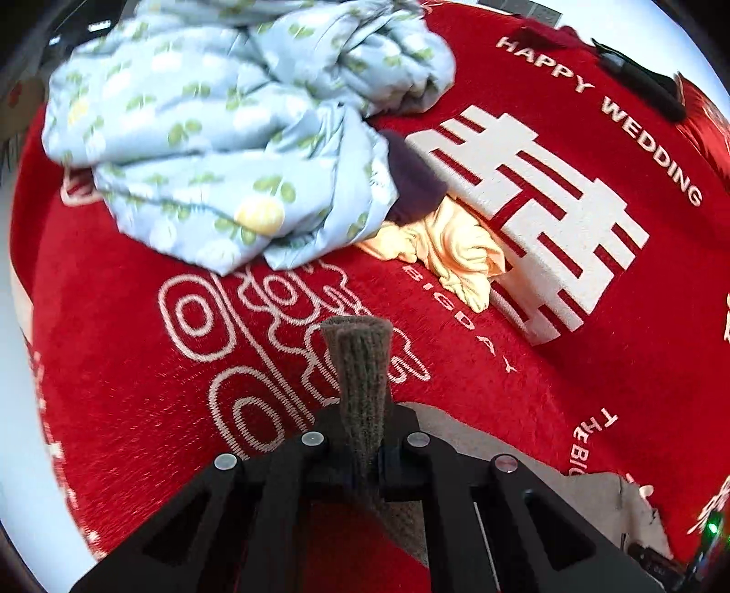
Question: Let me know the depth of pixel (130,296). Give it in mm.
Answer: Roughly 147 millimetres

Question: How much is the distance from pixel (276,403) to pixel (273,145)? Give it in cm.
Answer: Roughly 20.8 centimetres

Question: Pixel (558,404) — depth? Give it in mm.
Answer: Roughly 333 millimetres

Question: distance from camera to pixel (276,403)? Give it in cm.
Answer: Roughly 15.6 centimetres

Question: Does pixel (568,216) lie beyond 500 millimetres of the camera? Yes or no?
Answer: No

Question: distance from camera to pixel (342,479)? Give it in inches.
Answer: Roughly 2.7 inches

